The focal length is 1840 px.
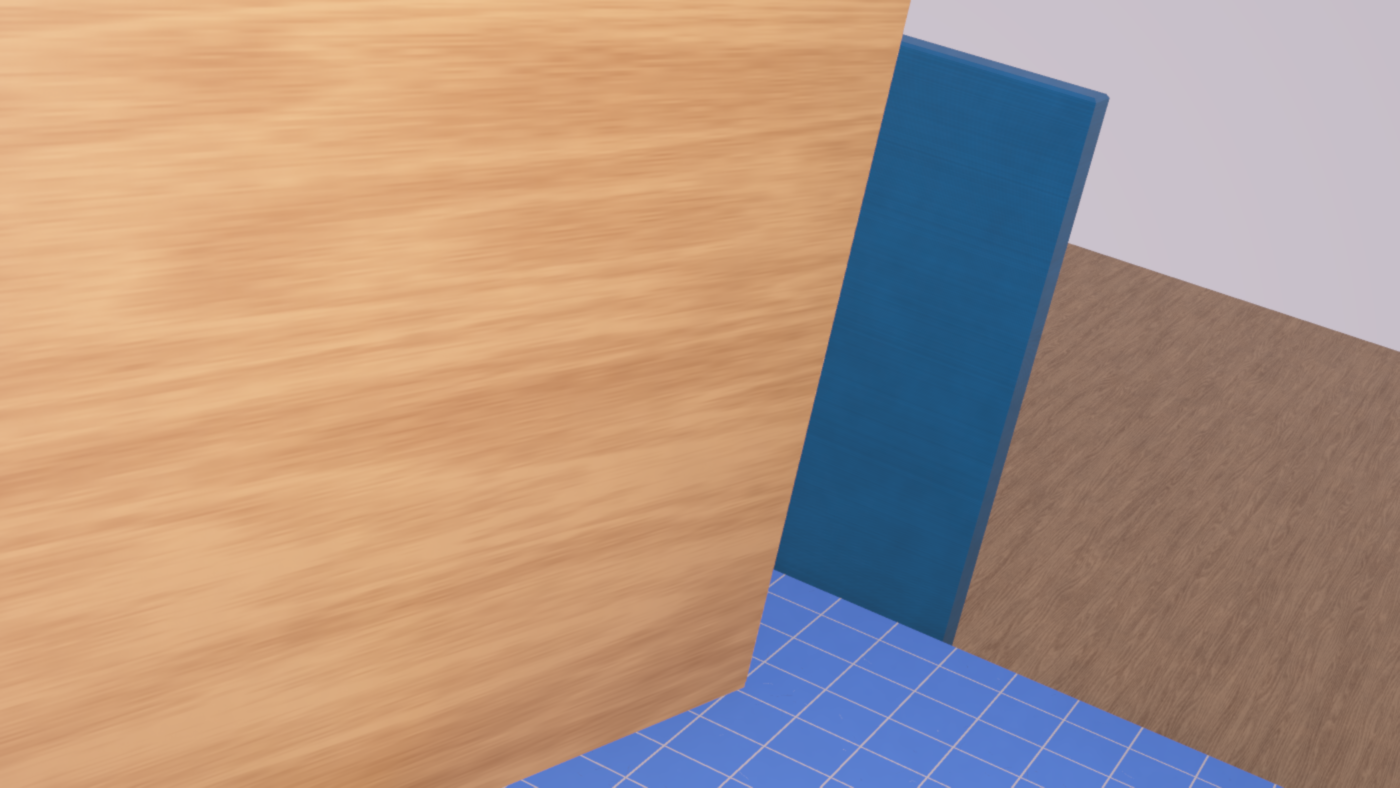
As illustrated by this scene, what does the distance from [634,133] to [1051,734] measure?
0.501 metres

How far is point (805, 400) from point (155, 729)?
1.353 ft

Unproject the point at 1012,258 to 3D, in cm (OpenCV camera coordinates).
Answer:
(35.3, -15.3, 207.4)

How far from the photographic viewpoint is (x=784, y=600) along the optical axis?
121.6 cm

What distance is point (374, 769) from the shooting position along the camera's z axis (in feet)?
2.874

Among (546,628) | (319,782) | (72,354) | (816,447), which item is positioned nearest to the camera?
(72,354)

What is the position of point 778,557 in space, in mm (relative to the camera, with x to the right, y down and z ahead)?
(99, 206, 2315)

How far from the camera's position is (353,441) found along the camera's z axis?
0.779 metres

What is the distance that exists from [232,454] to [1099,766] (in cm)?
59.6

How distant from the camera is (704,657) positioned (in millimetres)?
1056

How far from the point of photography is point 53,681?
711mm

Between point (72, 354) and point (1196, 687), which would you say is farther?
point (1196, 687)

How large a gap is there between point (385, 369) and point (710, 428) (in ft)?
0.786

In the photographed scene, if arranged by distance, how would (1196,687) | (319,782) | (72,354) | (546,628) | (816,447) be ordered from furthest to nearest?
(1196,687)
(816,447)
(546,628)
(319,782)
(72,354)

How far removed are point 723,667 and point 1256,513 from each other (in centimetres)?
288.7

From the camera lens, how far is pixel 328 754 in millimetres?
847

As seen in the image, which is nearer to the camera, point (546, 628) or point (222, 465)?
point (222, 465)

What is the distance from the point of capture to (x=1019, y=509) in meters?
3.511

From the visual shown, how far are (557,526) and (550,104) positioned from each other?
0.224 metres

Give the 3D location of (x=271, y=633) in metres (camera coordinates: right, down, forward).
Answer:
(-0.184, 0.103, 0.788)

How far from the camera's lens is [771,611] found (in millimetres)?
1198

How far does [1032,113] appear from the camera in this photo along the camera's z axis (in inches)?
79.62

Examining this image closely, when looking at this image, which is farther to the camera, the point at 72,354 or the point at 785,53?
the point at 785,53
